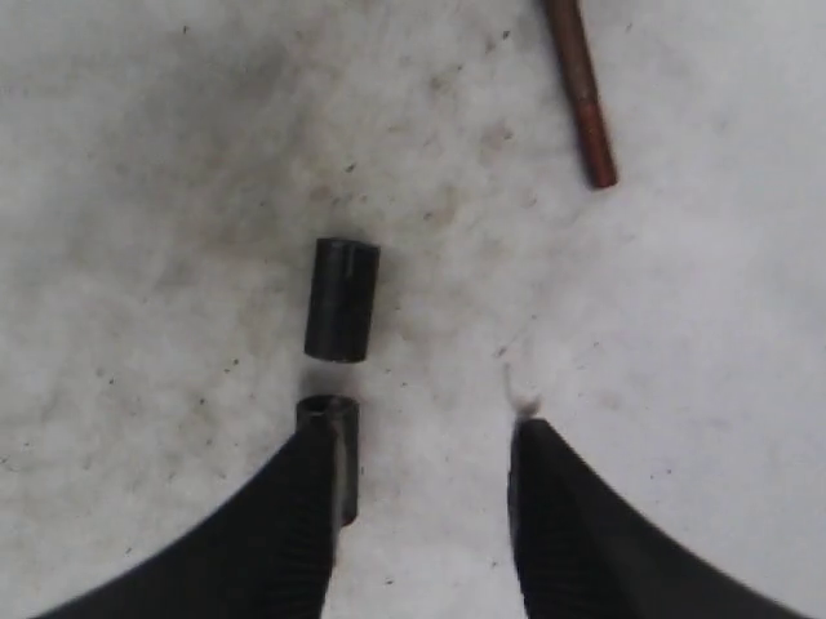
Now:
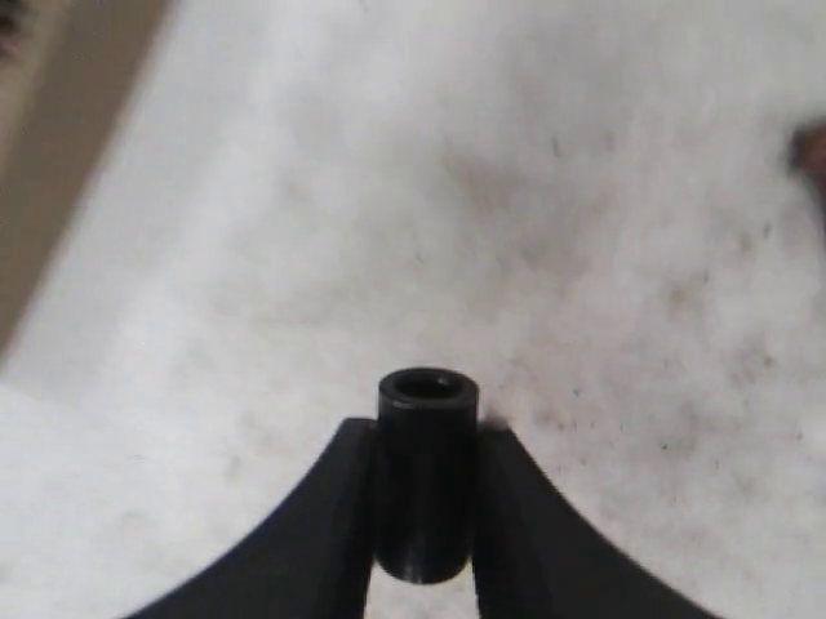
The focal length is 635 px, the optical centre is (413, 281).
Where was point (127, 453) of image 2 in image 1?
out of view
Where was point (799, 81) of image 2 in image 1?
out of view
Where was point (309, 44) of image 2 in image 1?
out of view
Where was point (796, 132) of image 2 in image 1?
out of view
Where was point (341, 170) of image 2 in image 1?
out of view
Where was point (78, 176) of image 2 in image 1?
out of view
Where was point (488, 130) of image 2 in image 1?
out of view
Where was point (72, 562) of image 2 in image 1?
out of view
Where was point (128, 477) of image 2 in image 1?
out of view
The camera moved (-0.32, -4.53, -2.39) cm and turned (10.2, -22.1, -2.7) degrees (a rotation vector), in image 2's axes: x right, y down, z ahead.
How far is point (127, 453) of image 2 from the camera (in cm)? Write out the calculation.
Same point in image 1: out of view, so can't triangulate
Depth ~ 22.7 cm
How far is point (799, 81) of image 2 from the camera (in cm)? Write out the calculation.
Same point in image 1: out of view, so can't triangulate
Depth ~ 18.3 cm
